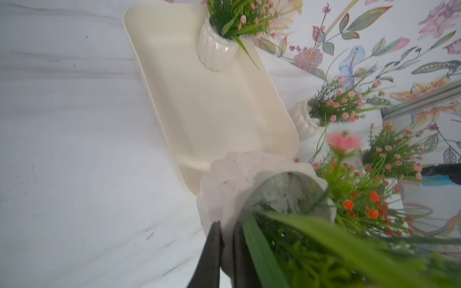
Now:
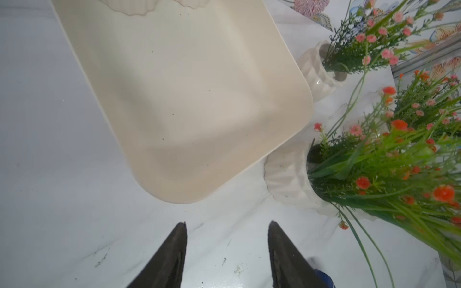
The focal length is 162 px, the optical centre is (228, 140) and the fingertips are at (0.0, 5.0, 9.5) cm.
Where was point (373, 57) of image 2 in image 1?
[339, 115]
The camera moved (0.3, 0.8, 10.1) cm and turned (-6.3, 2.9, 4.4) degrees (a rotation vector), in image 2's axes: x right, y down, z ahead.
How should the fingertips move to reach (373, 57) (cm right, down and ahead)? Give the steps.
Same point in image 1: (339, 115)
Lens distortion: small
Without the rotation = (339, 115) rotated by (6.3, -2.9, -4.4) degrees = (327, 89)
Disparity in x = 327 − 373 = -46 px
Pixels from centre = 327 − 228 = 99 px
Depth = (focal length × move right − pixels from centre × move ahead) ÷ disparity = (162 × 0.3 − 99 × 10.1) ÷ (-46) = (48.6 − 999.9) ÷ (-46) = -951.3 ÷ (-46) = 20.7 cm
Right of the camera ≈ 18.6 cm
Down from the camera ≈ -10.0 cm
Offset = (right, down, depth) − fingertips = (18.6, -10.0, 20.7) − (0.0, 5.0, 9.5) = (18.6, -15.0, 11.2) cm
Would closing now pinch that exact spot? no
